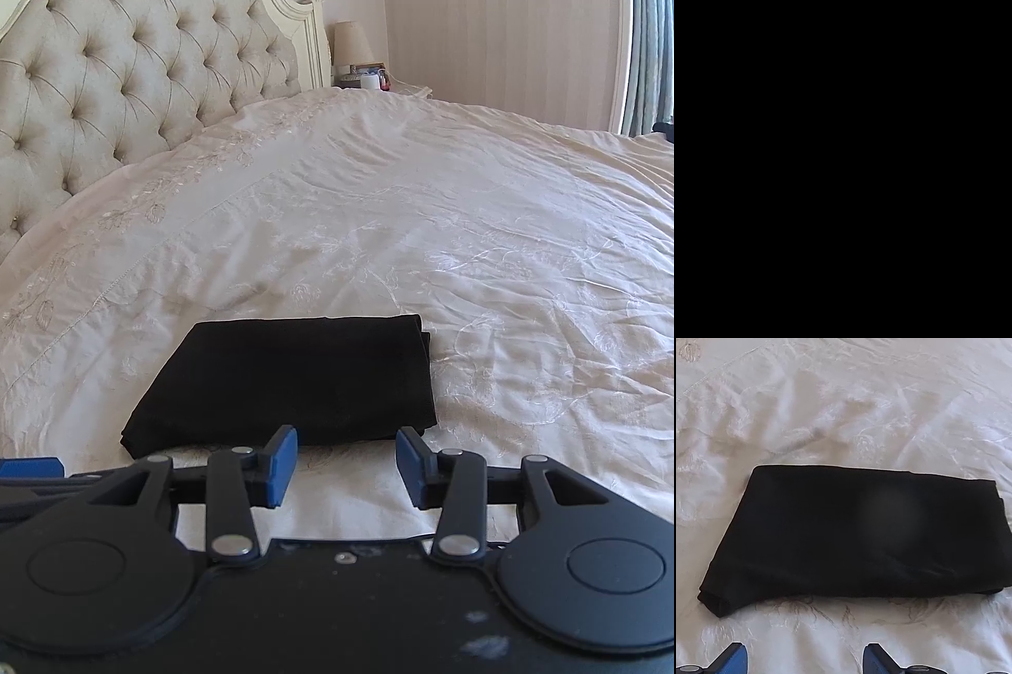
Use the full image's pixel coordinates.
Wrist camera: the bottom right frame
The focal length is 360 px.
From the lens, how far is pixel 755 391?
524 mm

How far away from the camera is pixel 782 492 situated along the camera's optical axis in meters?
0.396

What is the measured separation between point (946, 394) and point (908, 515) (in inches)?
12.21

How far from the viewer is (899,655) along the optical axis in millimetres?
288

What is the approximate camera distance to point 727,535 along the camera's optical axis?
337 mm

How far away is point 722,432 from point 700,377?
11.9 cm

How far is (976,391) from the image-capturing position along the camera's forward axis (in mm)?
616

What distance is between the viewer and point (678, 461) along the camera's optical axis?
0.431m

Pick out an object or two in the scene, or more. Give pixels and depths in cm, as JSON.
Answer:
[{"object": "cream embroidered bedspread", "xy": [978, 406], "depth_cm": 57.8}, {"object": "black pants", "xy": [857, 532], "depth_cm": 37.0}]

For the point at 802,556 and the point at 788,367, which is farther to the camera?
the point at 788,367

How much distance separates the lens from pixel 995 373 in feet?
2.276

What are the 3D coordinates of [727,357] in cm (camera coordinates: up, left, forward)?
(25.6, 18.4, 54.4)

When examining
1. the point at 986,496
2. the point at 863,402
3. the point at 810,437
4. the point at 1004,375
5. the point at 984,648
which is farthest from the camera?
the point at 1004,375

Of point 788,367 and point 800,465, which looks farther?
point 788,367

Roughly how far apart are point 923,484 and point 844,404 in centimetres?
20.3

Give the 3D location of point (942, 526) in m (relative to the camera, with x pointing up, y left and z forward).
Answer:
(-0.019, -0.106, 0.376)

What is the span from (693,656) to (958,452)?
414 millimetres

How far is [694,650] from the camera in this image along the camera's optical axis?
0.878 ft
